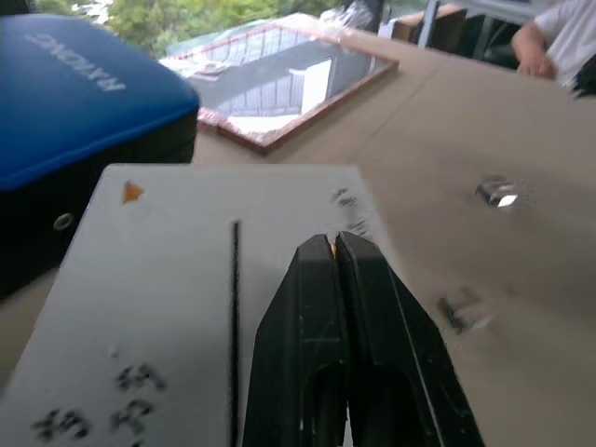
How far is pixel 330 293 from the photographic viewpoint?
0.225ft

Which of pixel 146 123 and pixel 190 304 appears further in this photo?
pixel 146 123

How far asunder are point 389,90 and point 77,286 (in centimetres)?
55.7

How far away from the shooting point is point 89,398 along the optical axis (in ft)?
0.309

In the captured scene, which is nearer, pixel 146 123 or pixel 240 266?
pixel 240 266

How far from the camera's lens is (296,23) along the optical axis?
29.21 inches

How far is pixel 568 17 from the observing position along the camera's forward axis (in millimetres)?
973

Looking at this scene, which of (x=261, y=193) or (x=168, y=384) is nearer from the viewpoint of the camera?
(x=168, y=384)

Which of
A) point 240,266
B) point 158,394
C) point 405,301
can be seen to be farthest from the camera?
point 240,266

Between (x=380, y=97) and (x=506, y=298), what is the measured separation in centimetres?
36.3

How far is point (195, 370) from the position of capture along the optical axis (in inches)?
3.99

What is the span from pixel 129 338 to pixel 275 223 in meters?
0.065

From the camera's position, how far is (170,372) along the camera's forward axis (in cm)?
10.0

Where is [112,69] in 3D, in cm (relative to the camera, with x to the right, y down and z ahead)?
(-16.6, -14.0, 32.5)

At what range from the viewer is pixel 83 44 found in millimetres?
341

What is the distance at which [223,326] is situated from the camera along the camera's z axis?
11.0 cm

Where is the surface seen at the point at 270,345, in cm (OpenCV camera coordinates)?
(-0.5, 2.0, 6.2)

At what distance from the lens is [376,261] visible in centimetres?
7.6

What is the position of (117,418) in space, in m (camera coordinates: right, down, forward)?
(-0.046, 0.049, 0.092)

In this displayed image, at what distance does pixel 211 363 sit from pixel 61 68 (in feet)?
1.054

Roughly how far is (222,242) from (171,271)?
0.067 feet

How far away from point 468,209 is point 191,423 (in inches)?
14.40

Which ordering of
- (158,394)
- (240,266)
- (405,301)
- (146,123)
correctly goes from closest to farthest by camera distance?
1. (405,301)
2. (158,394)
3. (240,266)
4. (146,123)
